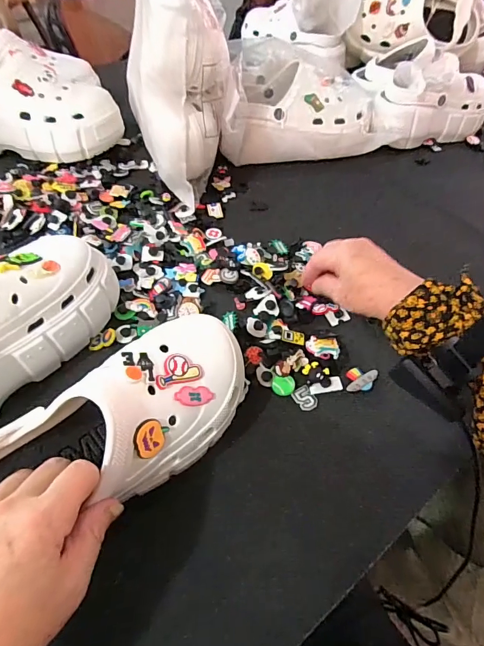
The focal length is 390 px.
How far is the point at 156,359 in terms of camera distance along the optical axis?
0.292 metres

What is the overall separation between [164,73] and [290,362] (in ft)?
1.166

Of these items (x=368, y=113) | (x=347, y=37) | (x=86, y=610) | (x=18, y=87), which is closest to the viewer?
(x=86, y=610)

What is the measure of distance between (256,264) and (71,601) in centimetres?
36.3

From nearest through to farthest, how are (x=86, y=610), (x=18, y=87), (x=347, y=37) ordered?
(x=86, y=610) → (x=18, y=87) → (x=347, y=37)

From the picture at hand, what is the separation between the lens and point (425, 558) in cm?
85.1

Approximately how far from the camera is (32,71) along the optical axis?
60.1cm

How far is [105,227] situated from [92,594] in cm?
41.0

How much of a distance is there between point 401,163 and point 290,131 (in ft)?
0.680

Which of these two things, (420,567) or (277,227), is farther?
(420,567)

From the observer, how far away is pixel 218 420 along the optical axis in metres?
0.315

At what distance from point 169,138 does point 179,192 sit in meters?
0.068

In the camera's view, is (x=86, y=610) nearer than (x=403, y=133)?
Yes

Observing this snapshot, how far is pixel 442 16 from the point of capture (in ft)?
2.490

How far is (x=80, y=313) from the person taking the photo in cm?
39.8

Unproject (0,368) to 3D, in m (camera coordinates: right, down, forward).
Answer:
(-0.209, 0.040, 0.356)

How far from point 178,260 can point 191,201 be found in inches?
3.75

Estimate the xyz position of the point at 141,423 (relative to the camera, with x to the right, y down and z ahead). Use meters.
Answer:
(-0.067, 0.069, 0.269)

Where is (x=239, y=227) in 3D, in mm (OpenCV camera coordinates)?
(-3, -134, 565)

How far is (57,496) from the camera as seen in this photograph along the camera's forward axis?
0.215m

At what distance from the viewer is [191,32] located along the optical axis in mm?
445

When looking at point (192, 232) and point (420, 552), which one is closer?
point (192, 232)

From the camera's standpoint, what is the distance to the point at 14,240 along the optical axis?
53.2 centimetres
